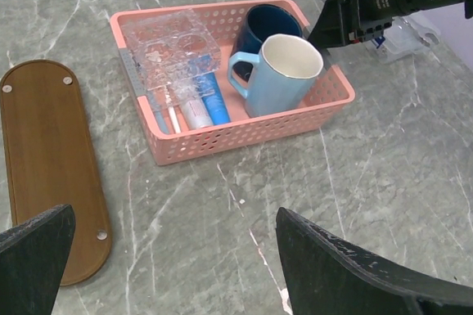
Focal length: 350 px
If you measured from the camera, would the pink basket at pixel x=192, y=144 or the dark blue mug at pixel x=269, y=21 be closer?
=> Between the dark blue mug at pixel x=269, y=21 and the pink basket at pixel x=192, y=144, the nearer to the camera turns out to be the pink basket.
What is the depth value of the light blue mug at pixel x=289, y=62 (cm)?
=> The light blue mug at pixel x=289, y=62 is at a depth of 48.5 cm.
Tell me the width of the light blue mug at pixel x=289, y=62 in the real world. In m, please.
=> The span of the light blue mug at pixel x=289, y=62 from edge to edge is 0.116 m.
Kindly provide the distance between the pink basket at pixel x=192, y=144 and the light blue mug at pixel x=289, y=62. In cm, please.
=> The distance from the pink basket at pixel x=192, y=144 to the light blue mug at pixel x=289, y=62 is 18.3 cm.
